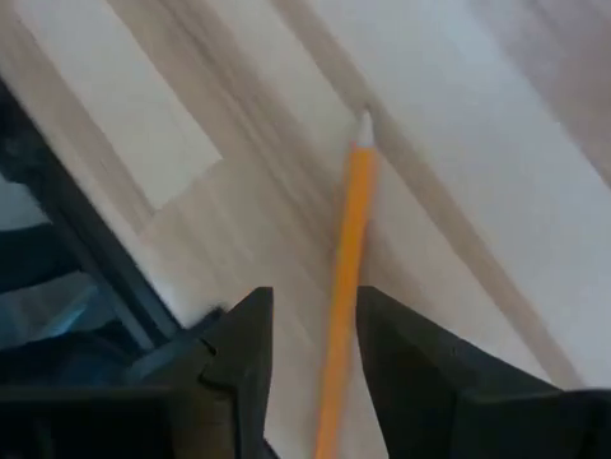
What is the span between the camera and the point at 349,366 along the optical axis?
150 mm

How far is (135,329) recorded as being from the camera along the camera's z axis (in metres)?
0.161

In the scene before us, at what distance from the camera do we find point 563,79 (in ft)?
0.402

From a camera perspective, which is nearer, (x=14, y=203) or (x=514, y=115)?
(x=514, y=115)

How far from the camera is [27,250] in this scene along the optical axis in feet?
0.534

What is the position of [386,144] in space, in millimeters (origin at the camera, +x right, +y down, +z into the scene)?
(25, -27, 134)

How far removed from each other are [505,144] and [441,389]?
0.090m

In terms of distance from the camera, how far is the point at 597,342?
5.23 inches

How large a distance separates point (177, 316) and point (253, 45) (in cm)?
10.3

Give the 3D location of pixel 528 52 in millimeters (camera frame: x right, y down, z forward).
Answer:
(64, -50, 123)

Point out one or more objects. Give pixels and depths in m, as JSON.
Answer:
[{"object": "orange pencil", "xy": [349, 242], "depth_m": 0.139}]

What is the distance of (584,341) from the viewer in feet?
0.438

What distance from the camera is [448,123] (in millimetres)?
130

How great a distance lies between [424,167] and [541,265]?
47mm

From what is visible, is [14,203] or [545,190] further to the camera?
[14,203]

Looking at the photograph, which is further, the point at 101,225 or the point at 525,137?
the point at 101,225

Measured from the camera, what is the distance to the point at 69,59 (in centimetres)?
14.9

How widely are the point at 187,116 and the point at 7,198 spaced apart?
0.289 ft
